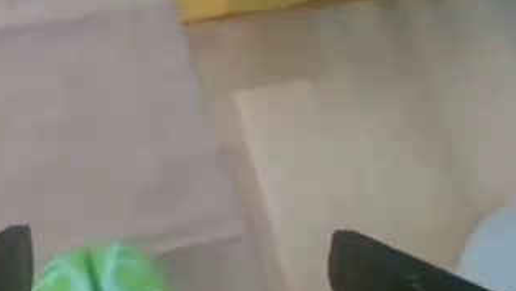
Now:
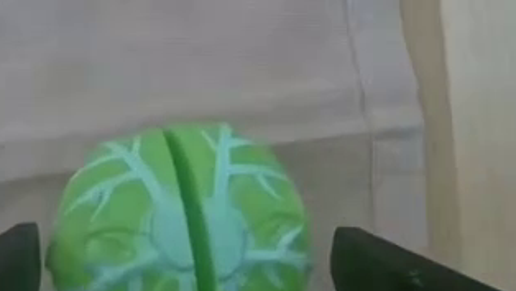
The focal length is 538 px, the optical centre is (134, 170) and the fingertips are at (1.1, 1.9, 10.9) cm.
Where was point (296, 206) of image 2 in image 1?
[156, 279]
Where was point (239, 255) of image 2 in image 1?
out of view
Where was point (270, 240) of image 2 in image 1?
out of view
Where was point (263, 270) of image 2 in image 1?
out of view
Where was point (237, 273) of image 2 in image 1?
out of view
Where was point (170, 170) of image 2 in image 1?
[83, 266]
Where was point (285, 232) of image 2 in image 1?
out of view
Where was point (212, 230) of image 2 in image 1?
out of view
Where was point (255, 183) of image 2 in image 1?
[129, 267]
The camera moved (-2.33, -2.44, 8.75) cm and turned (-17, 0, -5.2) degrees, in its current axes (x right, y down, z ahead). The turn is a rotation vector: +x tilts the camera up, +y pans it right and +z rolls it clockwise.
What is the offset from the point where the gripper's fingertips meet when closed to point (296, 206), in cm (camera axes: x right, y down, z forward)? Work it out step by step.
Match in image 1: (156, 279)
Lens distortion: small
With the camera's turn undone = (156, 279) rotated by (17, 0, 5.2) degrees = (153, 119)
Disparity in x = 153 - 296 = -143 px
Pixels from centre = 153 - 134 = 19 px
Depth = (focal length × move right - pixels from centre × move ahead) / disparity = (538 × (-2.33) - 19 × 8.75) / (-143) = (-1253.54 - 166.25) / (-143) = -1419.79 / (-143) = 9.9 cm
Right of the camera = (x - centre x) × depth / focal length = (296 - 134) × 9.9 / 538 = 3.0 cm
Down from the camera = (y - centre y) × depth / focal length = (206 - 170) × 9.9 / 538 = 0.7 cm
From the fingertips = (right, down, depth) - fingertips = (3.0, 0.7, 9.9) - (1.1, 1.9, 10.9) = (1.9, -1.2, -1.0) cm
Is that point where the fingertips would close? maybe
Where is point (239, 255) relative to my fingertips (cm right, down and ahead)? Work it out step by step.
Match in image 1: out of view, so can't triangulate
Estimated depth ≈ 9.5 cm
Right of the camera = (x - centre x) × depth / focal length = (239 - 134) × 9.5 / 538 = 1.9 cm
Down from the camera = (y - centre y) × depth / focal length = (255 - 170) × 9.5 / 538 = 1.5 cm
From the fingertips = (right, down, depth) - fingertips = (1.9, 1.5, 9.5) - (1.1, 1.9, 10.9) = (0.8, -0.4, -1.4) cm
Is that point where the fingertips would close? yes
